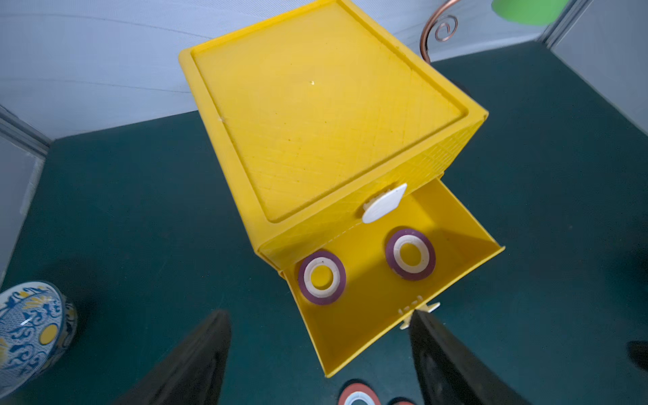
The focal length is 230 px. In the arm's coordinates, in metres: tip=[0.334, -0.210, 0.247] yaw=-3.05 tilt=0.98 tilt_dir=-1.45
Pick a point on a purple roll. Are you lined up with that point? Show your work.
Purple roll: at (415, 273)
Where the gripper would land, going straight down: (328, 328)
Gap right in the picture: about 0.094 m
Gap up in the picture: about 0.048 m
Picture right, in the arm's axes = (cos(yaw), sin(yaw)) = (cos(-3.05), sin(-3.05)) = (-0.996, -0.091)
Picture up, in the arm's axes = (-sin(yaw), cos(yaw)) = (0.091, -0.996)
Move = gap right * picture right + gap up * picture up = 0.094 * (-0.996, -0.091) + 0.048 * (0.091, -0.996) = (-0.089, -0.056) m
Goal = tip + move = (0.334, -0.210) + (-0.089, -0.056) = (0.245, -0.266) m
Length of the move = sqrt((-0.089)^2 + (-0.056)^2) = 0.105 m
Lined up (within 0.02 m)? 0.105 >= 0.02, so no
